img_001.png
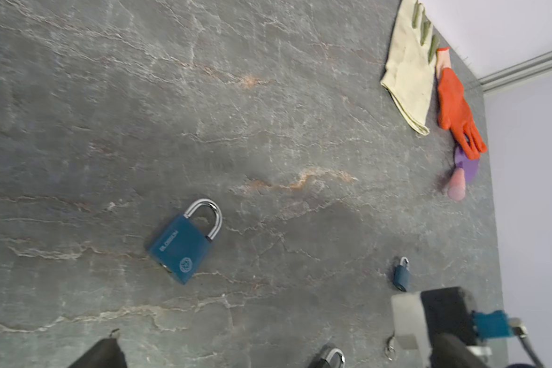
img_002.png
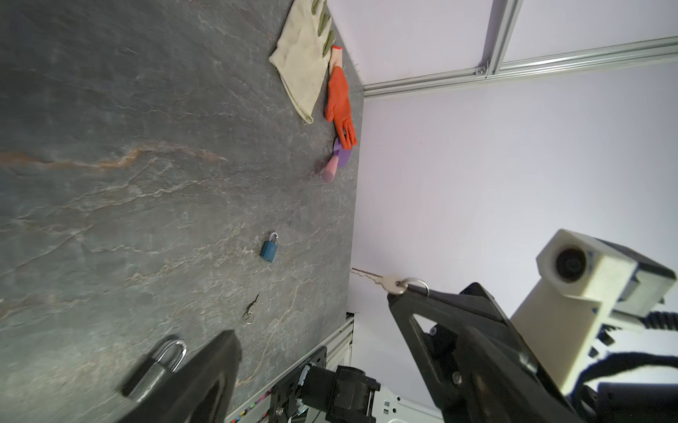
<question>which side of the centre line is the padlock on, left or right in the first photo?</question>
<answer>Left.</answer>
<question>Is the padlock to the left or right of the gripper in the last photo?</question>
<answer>Left.</answer>
